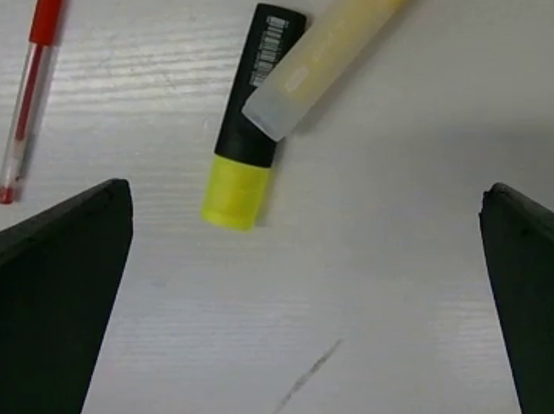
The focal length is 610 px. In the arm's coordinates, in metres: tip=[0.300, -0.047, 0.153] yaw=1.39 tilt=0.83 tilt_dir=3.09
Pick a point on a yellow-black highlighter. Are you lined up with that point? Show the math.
Yellow-black highlighter: pixel (243, 149)
Going straight down, the gripper lands at: (356, 145)
Gap right in the picture: about -0.050 m
Gap up in the picture: about -0.001 m
Picture right, in the arm's axes = (cos(yaw), sin(yaw)) = (cos(1.39), sin(1.39)) = (0.180, 0.984)
Picture up, in the arm's axes = (-sin(yaw), cos(yaw)) = (-0.984, 0.180)
Move = gap right * picture right + gap up * picture up = -0.050 * (0.180, 0.984) + (-0.001) * (-0.984, 0.180) = (-0.008, -0.049) m
New position = tip + move = (0.300, -0.047) + (-0.008, -0.049) = (0.292, -0.096) m
Length of the move = sqrt((-0.008)^2 + (-0.049)^2) = 0.050 m
Lined up (within 0.02 m)? 0.050 >= 0.02, so no
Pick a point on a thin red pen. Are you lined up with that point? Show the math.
Thin red pen: pixel (33, 84)
Going straight down, the gripper lands at: (356, 145)
Gap right in the picture: about -0.161 m
Gap up in the picture: about 0.028 m
Picture right, in the arm's axes = (cos(yaw), sin(yaw)) = (cos(1.39), sin(1.39)) = (0.180, 0.984)
Picture up, in the arm's axes = (-sin(yaw), cos(yaw)) = (-0.984, 0.180)
Move = gap right * picture right + gap up * picture up = -0.161 * (0.180, 0.984) + 0.028 * (-0.984, 0.180) = (-0.057, -0.153) m
New position = tip + move = (0.300, -0.047) + (-0.057, -0.153) = (0.243, -0.200) m
Length of the move = sqrt((-0.057)^2 + (-0.153)^2) = 0.163 m
Lined up (within 0.02 m)? 0.163 >= 0.02, so no
